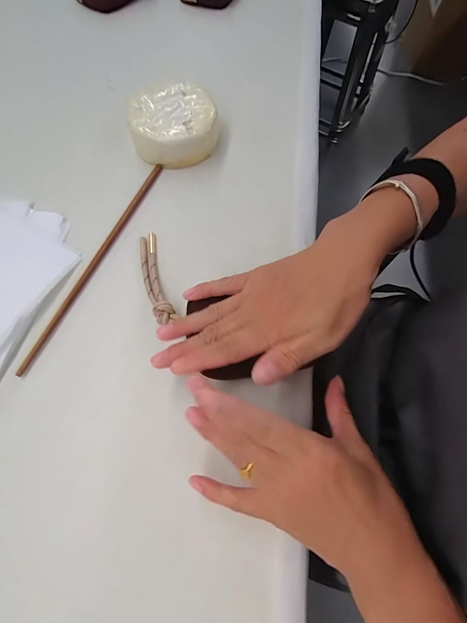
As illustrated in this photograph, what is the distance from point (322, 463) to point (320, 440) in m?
0.013

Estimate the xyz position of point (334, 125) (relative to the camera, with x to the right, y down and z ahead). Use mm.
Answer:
(456, -837, 1370)

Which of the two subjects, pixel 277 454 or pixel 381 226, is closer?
pixel 277 454

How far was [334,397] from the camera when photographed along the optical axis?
233 mm

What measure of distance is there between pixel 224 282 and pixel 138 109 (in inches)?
8.84

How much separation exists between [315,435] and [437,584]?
9.8cm

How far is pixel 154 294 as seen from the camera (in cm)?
27.6

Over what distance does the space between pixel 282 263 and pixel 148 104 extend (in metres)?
0.241

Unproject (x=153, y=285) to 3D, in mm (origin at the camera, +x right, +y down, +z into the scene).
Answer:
(-74, -23, 280)

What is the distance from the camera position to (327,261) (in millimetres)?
210

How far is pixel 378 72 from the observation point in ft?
5.219

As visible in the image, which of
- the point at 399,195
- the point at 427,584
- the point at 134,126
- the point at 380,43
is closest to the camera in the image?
the point at 427,584

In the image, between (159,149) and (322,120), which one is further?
(322,120)

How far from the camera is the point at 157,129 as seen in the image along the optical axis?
0.315 m

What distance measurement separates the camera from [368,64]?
1.396 metres

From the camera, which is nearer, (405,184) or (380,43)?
(405,184)

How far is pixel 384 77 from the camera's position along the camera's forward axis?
1.634 metres

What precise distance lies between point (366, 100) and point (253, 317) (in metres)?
1.706

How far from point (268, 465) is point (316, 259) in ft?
0.458

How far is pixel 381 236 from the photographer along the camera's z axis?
208 mm

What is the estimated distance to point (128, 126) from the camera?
1.036 feet

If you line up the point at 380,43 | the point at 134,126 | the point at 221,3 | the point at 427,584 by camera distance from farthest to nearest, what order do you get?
the point at 380,43 > the point at 221,3 > the point at 134,126 > the point at 427,584

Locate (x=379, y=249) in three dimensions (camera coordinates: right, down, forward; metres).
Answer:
(0.099, -0.042, 0.207)
